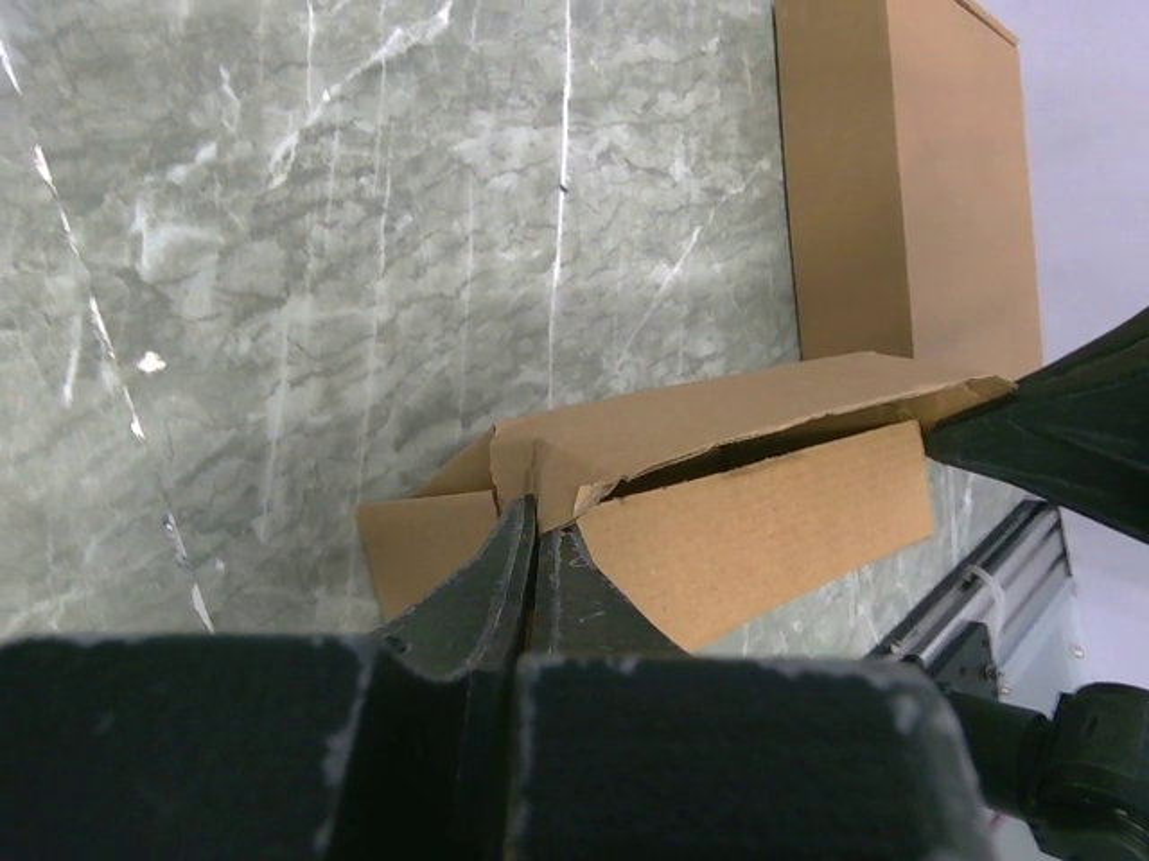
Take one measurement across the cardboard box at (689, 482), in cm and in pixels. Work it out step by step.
Real size ≈ 6.9 cm
Edges: (673, 387), (717, 635)
Size in pixels = √((717 − 673)² + (635 − 387)²) = 252 px
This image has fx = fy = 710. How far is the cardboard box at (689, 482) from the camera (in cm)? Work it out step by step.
Depth = focal length × real size ÷ size in pixels = 710 × 6.9 ÷ 252 = 19.4 cm
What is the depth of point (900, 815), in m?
0.029
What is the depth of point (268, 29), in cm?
22.1
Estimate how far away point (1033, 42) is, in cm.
52.6
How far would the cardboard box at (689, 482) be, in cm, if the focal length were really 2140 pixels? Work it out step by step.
Depth = focal length × real size ÷ size in pixels = 2140 × 6.9 ÷ 252 = 58.6 cm
